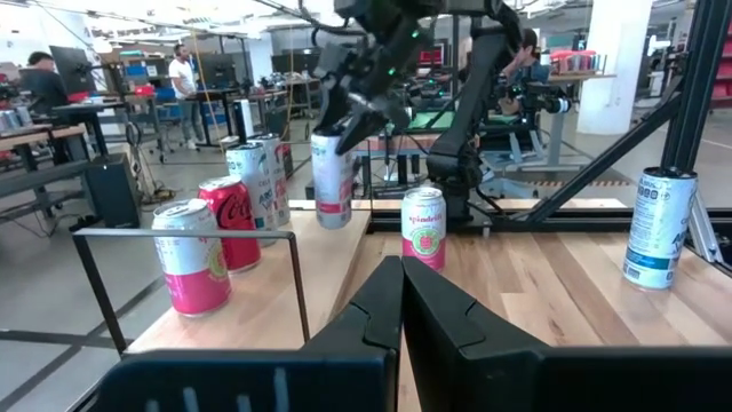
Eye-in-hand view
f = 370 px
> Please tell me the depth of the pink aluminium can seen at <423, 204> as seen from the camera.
Around 52.4 centimetres.
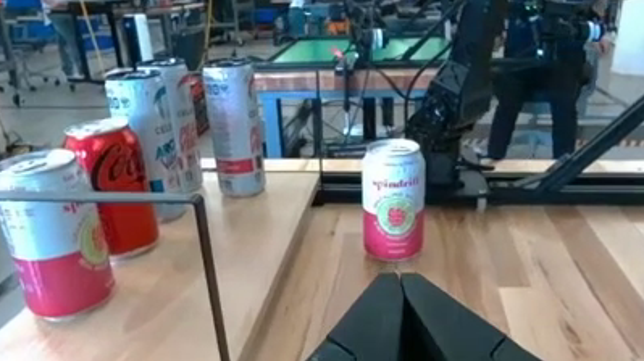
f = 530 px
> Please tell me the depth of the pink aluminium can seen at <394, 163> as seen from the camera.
Around 51.9 centimetres.
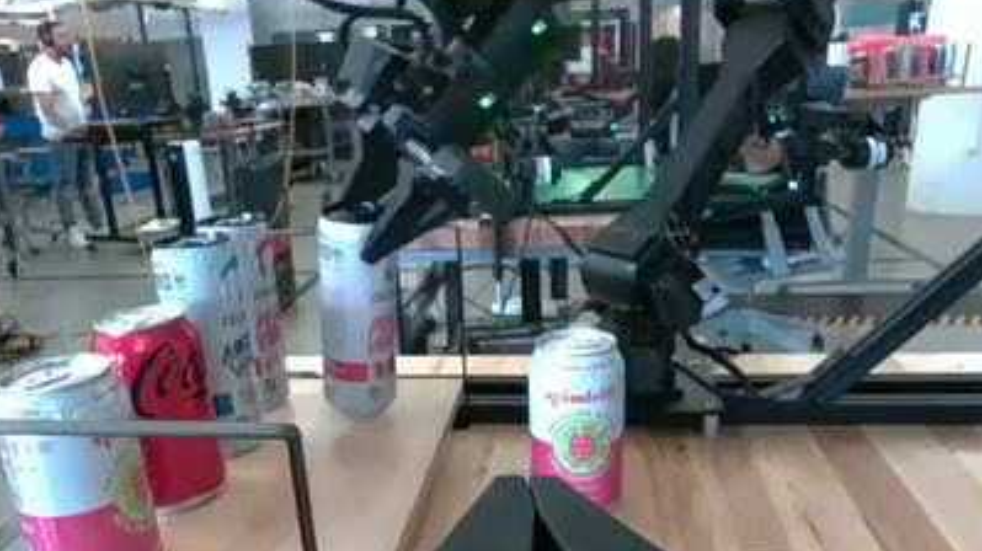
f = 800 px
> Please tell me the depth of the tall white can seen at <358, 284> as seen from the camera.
Around 58.4 centimetres.
